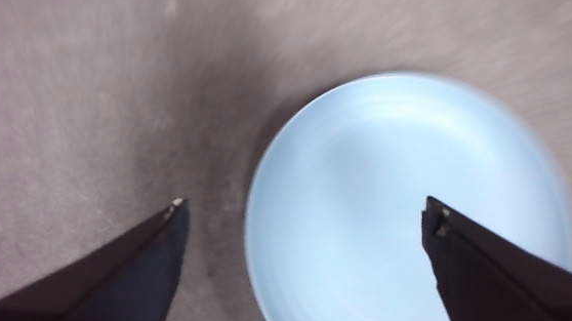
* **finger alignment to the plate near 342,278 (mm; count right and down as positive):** 23, 119
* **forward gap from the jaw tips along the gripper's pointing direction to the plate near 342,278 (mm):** 118
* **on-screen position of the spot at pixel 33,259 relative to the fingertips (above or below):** below
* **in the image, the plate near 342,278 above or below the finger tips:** below
